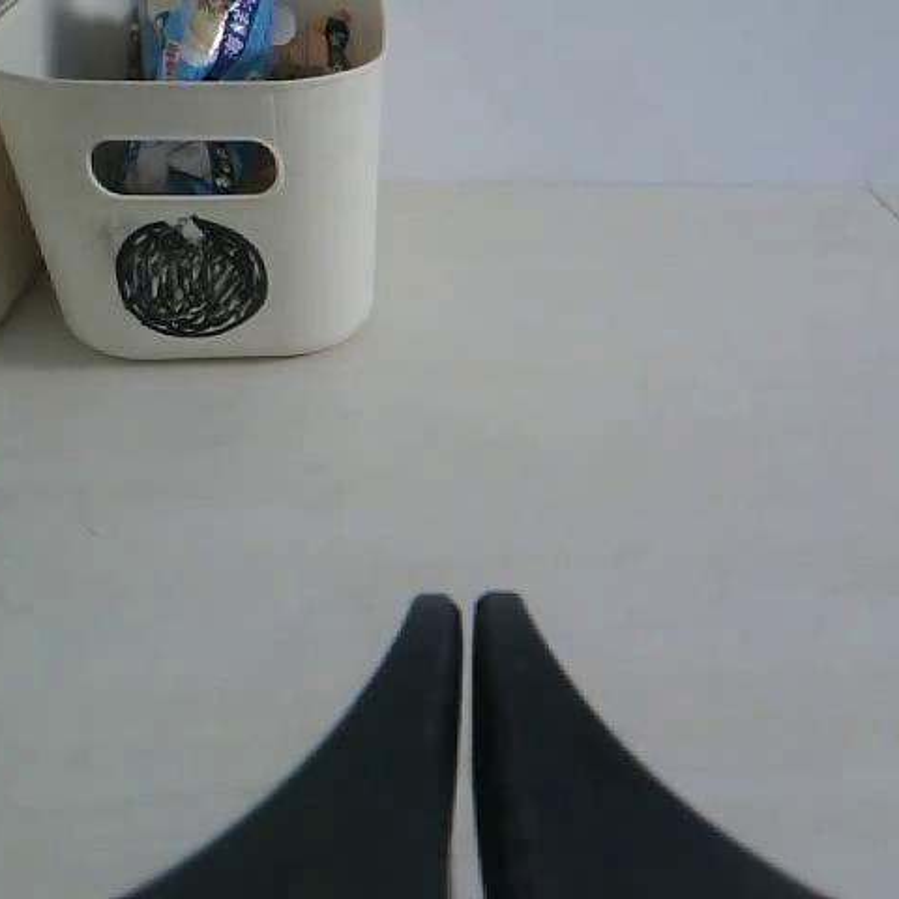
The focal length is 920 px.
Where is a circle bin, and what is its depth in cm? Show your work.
Pixel: (265, 272)
Endpoints: (19, 179), (377, 179)
Size in the image = 377 − 19 = 358 px
True size ≈ 15.7 cm
Distance = focal length × true size ÷ size in the image = 920 × 15.7 ÷ 358 = 40.3 cm
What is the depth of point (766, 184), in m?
0.678
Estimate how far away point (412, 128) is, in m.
0.636
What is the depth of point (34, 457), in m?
0.403
